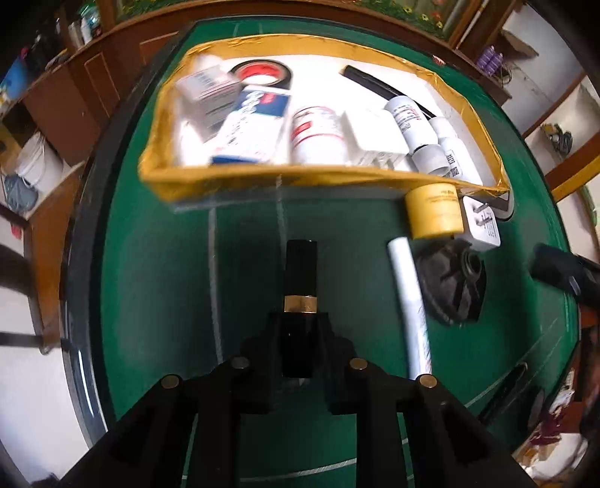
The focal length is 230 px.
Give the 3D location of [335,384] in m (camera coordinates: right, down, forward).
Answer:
(0.013, 0.043, 0.070)

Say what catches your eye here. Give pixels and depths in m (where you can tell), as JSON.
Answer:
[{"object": "yellow tape roll", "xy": [433, 210], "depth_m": 0.124}, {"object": "gold-edged tray", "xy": [300, 184], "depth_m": 0.114}, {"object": "white paint marker", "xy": [409, 300], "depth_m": 0.128}, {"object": "gold band", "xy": [300, 305]}, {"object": "white plug adapter", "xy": [482, 223], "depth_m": 0.143}]

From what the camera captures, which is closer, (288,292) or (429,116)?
(288,292)

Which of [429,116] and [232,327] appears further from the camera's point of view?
[429,116]

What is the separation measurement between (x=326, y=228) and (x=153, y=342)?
129mm

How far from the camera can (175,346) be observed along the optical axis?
11.2 centimetres

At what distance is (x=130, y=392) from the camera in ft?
0.318

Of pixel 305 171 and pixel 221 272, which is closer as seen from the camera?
pixel 305 171

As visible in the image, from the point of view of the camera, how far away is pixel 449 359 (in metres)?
0.133

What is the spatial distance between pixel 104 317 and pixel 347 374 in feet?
0.479

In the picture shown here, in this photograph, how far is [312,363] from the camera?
0.356 ft

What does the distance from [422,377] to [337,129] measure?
140 mm

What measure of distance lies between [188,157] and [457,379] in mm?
263

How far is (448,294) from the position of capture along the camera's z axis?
12.8cm

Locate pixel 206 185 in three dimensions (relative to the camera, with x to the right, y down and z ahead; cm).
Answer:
(-4.4, -3.6, 10.3)

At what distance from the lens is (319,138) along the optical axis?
0.402ft

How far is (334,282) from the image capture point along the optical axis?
0.137 meters

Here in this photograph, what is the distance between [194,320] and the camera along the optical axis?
0.119 metres
